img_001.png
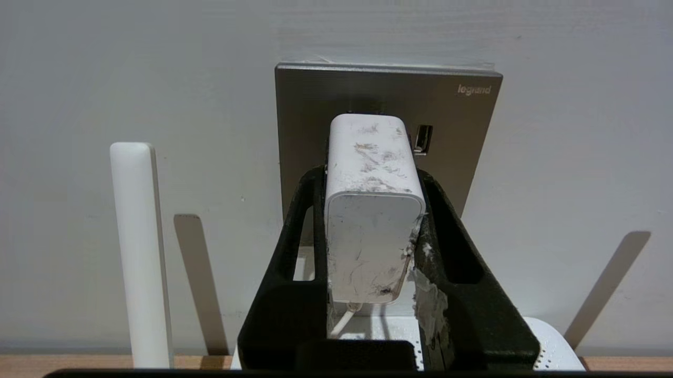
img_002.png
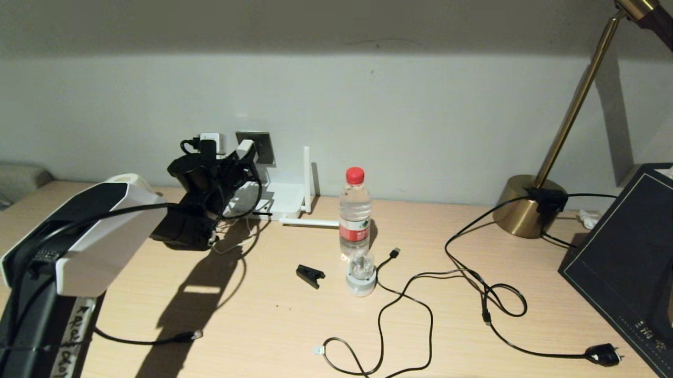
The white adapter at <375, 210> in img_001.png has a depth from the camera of 9.7 cm.
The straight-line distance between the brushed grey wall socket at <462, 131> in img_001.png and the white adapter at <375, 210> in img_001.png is 6.7 cm.
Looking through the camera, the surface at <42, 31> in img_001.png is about 12.5 cm away.
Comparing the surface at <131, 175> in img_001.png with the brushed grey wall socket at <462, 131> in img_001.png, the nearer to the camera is the surface at <131, 175> in img_001.png.
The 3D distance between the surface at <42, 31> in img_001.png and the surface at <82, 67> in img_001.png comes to 1.6 cm.
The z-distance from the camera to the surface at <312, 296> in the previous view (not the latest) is 7.6 cm.
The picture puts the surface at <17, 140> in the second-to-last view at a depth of 14.6 cm.
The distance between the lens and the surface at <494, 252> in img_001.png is 18.4 cm.
